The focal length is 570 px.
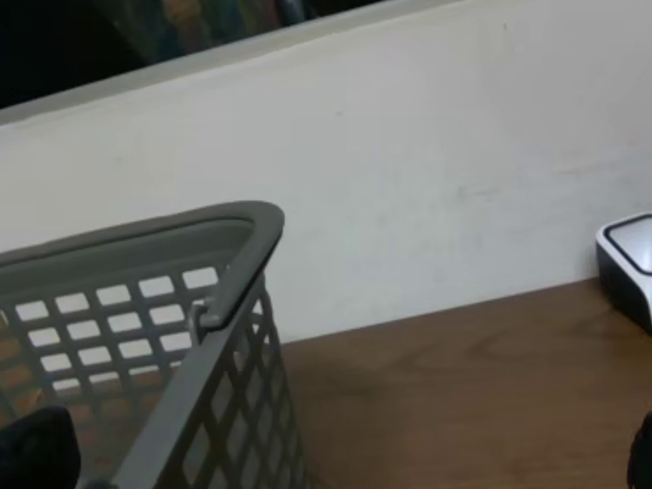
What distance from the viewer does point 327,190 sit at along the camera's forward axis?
2.157ft

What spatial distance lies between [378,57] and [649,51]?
0.285 metres

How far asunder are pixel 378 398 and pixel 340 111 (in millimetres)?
307

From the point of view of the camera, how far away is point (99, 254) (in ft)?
1.322

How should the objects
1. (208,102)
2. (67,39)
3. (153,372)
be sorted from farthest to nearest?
(67,39) → (208,102) → (153,372)

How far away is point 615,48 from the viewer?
58.0 cm

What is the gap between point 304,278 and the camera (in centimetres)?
70.2

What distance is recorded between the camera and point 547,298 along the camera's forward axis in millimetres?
665

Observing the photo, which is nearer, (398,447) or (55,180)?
(398,447)

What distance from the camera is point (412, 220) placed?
0.664 meters

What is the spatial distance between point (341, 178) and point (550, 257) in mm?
267

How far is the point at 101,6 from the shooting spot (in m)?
0.683

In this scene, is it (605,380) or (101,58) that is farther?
(101,58)

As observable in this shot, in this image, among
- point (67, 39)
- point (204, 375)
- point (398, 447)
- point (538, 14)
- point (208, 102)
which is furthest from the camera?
point (67, 39)

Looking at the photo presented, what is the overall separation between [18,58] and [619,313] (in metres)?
0.757

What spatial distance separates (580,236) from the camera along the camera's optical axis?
0.659 meters

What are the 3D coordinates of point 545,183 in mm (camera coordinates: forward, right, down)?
(637, 250, -69)

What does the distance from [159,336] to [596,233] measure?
19.91 inches

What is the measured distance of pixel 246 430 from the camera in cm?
27.8

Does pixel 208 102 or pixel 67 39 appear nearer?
pixel 208 102

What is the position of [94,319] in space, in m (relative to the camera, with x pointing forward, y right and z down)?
(0.422, -0.168, 0.054)

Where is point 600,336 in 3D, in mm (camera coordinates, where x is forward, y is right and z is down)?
(576, 283, 95)

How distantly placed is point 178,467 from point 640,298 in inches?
19.55
